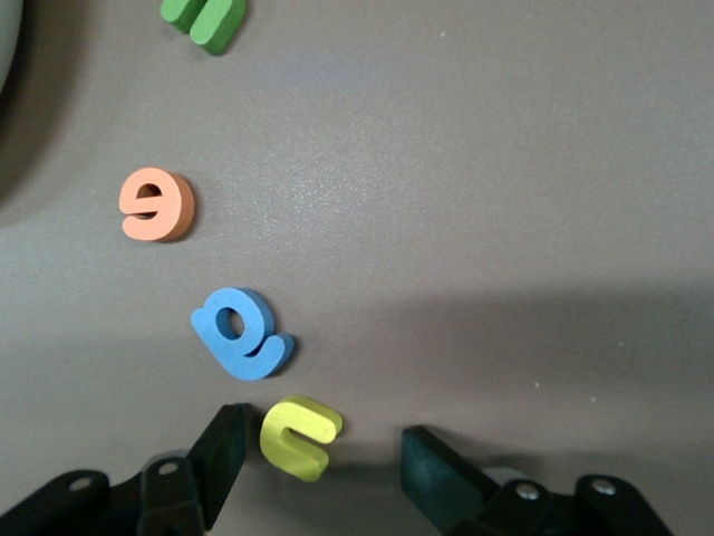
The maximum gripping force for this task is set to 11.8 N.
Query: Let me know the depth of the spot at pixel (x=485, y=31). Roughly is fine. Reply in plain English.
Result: The z-distance from the camera to the spot at pixel (x=485, y=31) is 133 mm.
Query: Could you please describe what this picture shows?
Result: The picture shows several brightly coloured letter-shaped pieces on a grey surface, with the two black jaws of a gripper at the bottom edge.
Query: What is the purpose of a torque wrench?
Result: A torque wrench is used to tighten a fastener to a specified torque.
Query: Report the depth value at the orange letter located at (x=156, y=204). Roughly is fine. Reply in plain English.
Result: In camera coordinates, the orange letter located at (x=156, y=204) has a depth of 150 mm.
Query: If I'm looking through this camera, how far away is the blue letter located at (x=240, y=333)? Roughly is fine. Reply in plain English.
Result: The estimated depth of the blue letter located at (x=240, y=333) from the camera is 153 mm.
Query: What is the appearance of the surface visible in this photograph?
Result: It is a plain grey surface with a slight sheen and some soft shadows.
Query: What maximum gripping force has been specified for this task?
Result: 11.8 N
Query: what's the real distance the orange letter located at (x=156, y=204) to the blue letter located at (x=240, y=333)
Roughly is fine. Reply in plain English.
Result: From the orange letter located at (x=156, y=204) to the blue letter located at (x=240, y=333) it is 54 mm.
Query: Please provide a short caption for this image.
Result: Colourful letters near a black gripper
